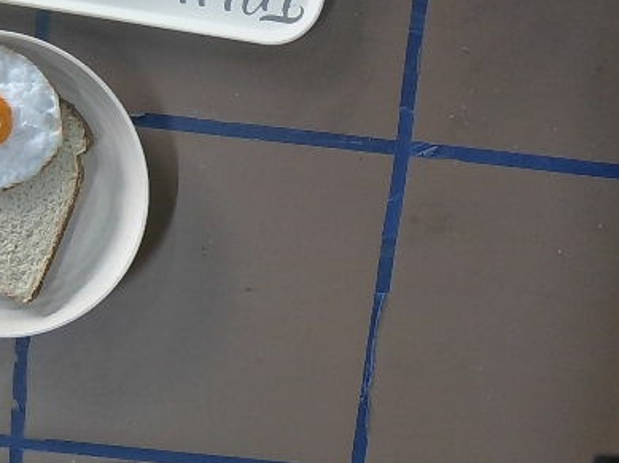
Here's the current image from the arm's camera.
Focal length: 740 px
Question: Give me the range from the camera to the spot at <78, 18>. (Unit: cm) Reply in plain English.
Answer: I'd estimate 48.1 cm.

Question: Depth estimate for the spot at <463, 444>, please. (Unit: cm) Reply in plain English.
Answer: Roughly 53.7 cm from the viewpoint.

Question: If you measured straight from the spot at <572, 424> to the spot at <392, 260> with a ruler, what would you get, in cm? Reply in plain English.
Answer: Roughly 17.8 cm.

Question: Could you tell me how far apart the spot at <239, 2> and the spot at <78, 18> really are, in cm? Reply in plain English.
Answer: It comes to 10.6 cm.

Question: Give me the depth of the spot at <435, 139>. (Unit: cm) Reply in plain English.
Answer: Approximately 49.7 cm.

Question: Quick one: depth of the spot at <18, 416>, in cm? Reply in plain English.
Answer: 53.1 cm, roughly.

Question: How distant is the spot at <18, 416> from the spot at <435, 139>, in cm? Reply in plain English.
Answer: Roughly 35.2 cm.

Question: I want to know how far the spot at <572, 424> is from the camera. (Unit: cm) Reply in plain English.
Answer: About 53.6 cm from the camera.

